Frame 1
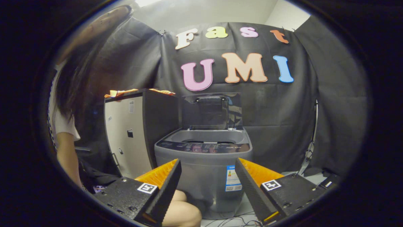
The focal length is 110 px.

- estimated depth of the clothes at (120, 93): 41.3cm.
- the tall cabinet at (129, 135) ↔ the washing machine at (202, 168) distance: 36.7cm.
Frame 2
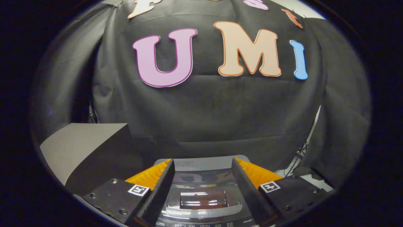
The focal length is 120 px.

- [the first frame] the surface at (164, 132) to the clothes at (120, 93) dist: 32.2cm.
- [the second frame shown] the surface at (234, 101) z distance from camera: 52.4cm.
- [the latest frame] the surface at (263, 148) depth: 63.0cm.
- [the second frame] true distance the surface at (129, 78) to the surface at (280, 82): 77.9cm.
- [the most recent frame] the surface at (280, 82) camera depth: 48.6cm.
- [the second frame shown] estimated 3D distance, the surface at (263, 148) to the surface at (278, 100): 34.7cm.
